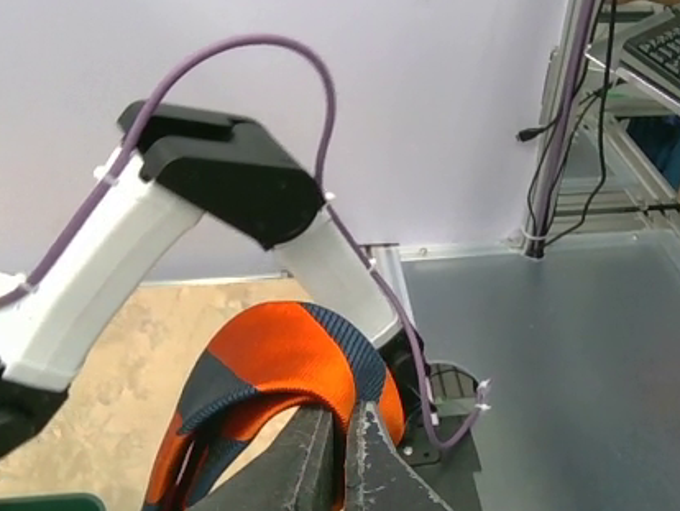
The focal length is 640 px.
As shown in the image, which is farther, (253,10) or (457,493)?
(253,10)

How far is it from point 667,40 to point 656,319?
0.375m

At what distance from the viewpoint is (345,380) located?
5.37 inches

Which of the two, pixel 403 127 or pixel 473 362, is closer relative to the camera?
pixel 473 362

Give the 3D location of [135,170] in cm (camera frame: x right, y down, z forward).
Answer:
(-13.2, -5.5, 42.8)

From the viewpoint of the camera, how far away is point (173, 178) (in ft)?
1.347

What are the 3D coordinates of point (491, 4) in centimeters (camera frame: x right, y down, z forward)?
(18.0, -29.6, 76.7)

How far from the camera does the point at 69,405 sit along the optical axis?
2.510 ft

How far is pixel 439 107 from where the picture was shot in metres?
0.853

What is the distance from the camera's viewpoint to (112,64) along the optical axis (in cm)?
79.5

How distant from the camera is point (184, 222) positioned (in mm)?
437

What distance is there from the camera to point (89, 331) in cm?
46.0

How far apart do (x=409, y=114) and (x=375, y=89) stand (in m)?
0.058

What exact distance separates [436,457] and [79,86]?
611 millimetres

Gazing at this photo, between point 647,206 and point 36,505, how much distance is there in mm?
996

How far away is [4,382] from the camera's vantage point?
0.443 meters

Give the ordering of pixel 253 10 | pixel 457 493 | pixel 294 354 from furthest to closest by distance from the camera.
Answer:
pixel 253 10
pixel 457 493
pixel 294 354

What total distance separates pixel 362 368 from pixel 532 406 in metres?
0.661

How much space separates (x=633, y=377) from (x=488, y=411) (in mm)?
198

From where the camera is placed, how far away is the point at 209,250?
37.72 inches

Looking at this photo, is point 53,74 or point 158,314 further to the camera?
point 158,314

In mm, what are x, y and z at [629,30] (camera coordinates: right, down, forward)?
(310, -240, 680)

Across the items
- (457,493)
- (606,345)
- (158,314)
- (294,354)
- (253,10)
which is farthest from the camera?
(158,314)
